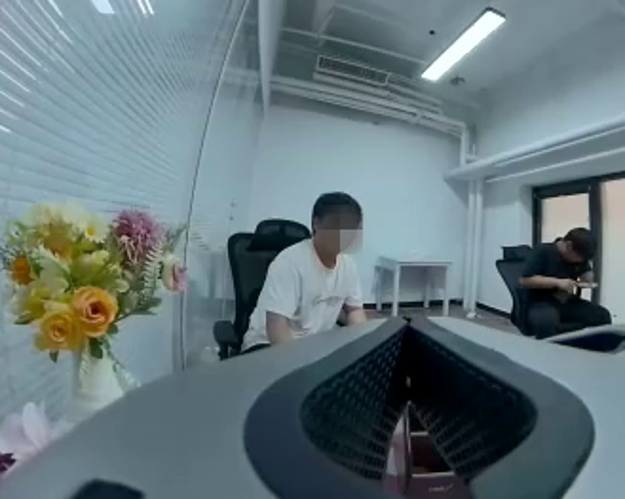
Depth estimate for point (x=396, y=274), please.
about 3.32 m
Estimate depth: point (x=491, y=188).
about 3.49 m
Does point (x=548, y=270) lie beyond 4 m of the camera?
no
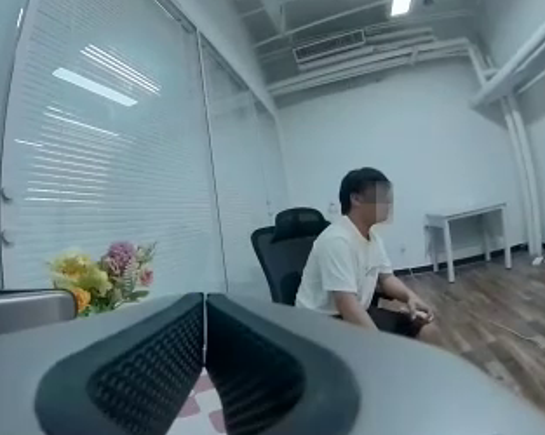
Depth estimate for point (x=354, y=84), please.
about 3.30 m
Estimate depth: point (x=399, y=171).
about 3.26 m
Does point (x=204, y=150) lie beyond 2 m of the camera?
no
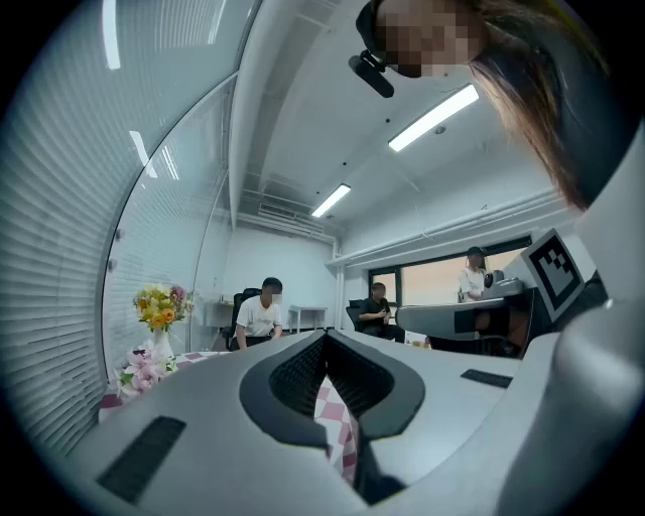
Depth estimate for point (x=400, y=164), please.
about 2.25 m
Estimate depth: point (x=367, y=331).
about 2.17 m
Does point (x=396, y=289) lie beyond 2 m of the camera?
yes
